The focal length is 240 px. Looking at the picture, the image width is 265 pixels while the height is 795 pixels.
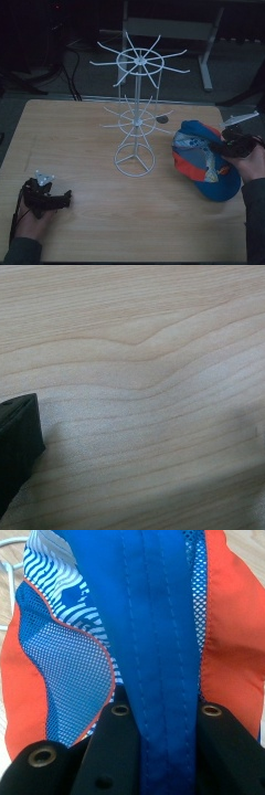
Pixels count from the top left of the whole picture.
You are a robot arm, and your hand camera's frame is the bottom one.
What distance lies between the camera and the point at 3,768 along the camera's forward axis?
0.228 m

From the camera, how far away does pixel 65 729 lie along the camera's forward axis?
115mm

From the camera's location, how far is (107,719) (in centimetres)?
7.4

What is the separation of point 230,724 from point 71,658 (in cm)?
7.9

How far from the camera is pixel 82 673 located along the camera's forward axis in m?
0.115

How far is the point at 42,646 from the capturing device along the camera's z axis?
0.417ft

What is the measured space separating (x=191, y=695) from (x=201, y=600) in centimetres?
5.3

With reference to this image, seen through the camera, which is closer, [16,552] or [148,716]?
[148,716]

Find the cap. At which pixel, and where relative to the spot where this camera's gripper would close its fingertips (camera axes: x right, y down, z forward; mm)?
(159,640), offset (2, -13, -38)

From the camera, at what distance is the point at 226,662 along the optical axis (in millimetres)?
116

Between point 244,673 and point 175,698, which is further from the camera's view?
point 244,673

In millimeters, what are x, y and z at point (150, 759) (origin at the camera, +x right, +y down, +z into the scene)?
(5, 29, 71)

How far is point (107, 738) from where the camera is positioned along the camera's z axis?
6.5 centimetres

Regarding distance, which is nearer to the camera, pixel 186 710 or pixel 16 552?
pixel 186 710

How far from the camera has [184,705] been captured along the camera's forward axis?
7.3 cm

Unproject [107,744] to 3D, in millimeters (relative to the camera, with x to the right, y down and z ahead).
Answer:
(-6, 21, 62)
